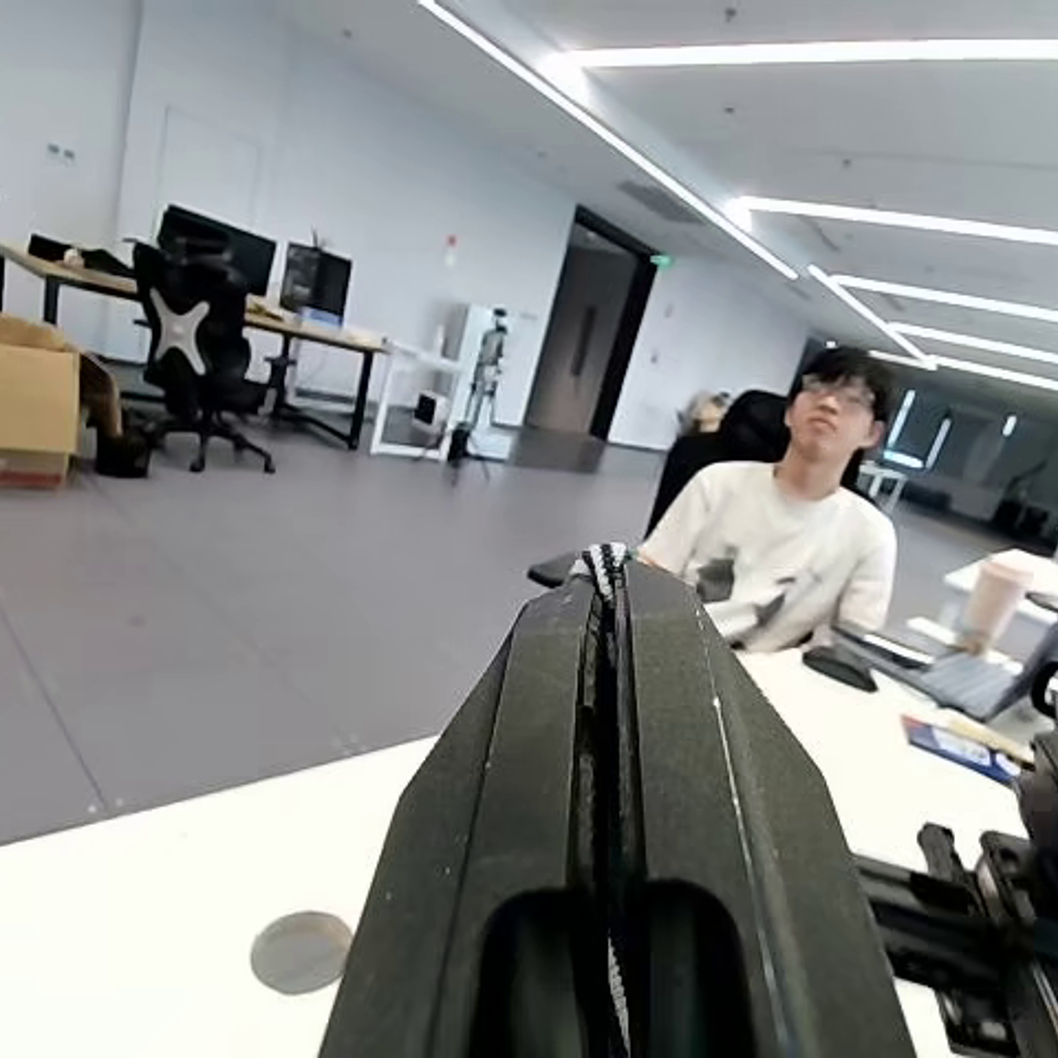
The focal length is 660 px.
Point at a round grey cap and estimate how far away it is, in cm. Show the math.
Pixel: (303, 953)
Edges: (300, 911), (300, 992)
Size in pixels = 992 − 911 = 81 px
Physical size ≈ 4.2 cm
Depth = focal length × physical size / size in pixels = 660 × 4.2 / 81 = 34.2 cm
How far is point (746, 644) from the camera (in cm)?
115.8
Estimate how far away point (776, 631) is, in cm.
115.3
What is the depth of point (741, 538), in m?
1.16
